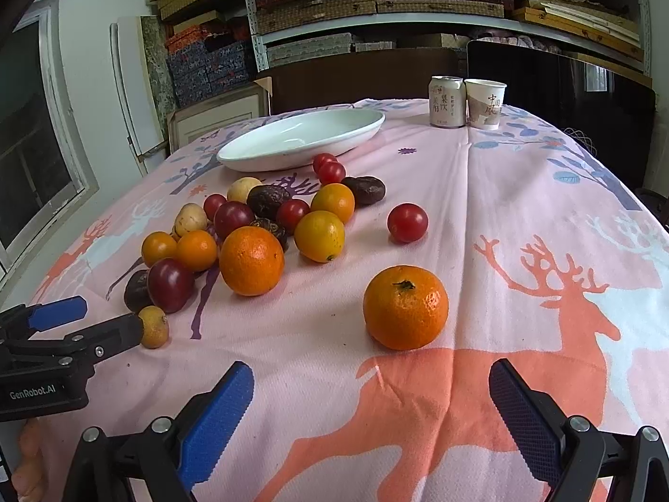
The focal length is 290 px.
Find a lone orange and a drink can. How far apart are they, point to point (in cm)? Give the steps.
Lone orange: at (405, 308), depth ≈ 13.3 cm
Drink can: at (447, 101), depth ≈ 40.5 cm
Gap in the image plane ≈ 32.3 cm
Depth gap = 40.5 - 13.3 = 27.2 cm
Total distance = √(gap in the image plane² + depth gap²) = √(32.3² + 27.2²) = 42.2 cm
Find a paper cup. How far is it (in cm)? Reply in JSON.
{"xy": [485, 103], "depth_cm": 38.7}
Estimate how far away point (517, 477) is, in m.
0.09
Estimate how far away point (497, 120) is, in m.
0.41
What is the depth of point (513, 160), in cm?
31.5
